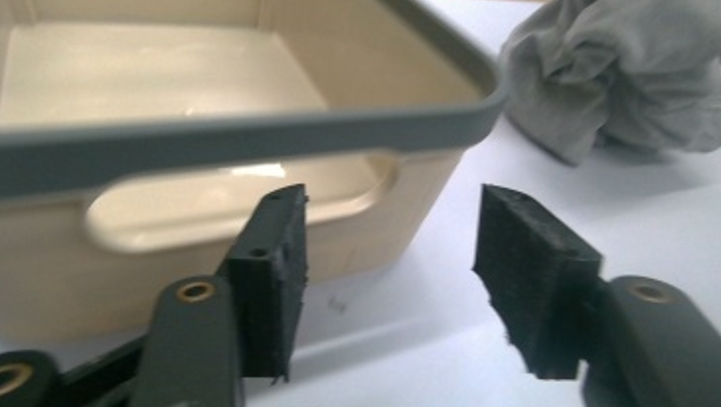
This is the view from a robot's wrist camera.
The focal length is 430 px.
As for the spot at pixel (20, 271) and the spot at pixel (648, 161), the farther away is the spot at pixel (648, 161).
Depth comparison of the spot at pixel (89, 406) and the spot at pixel (605, 103): the farther is the spot at pixel (605, 103).
The spot at pixel (362, 230) sits 0.162 m from the camera.
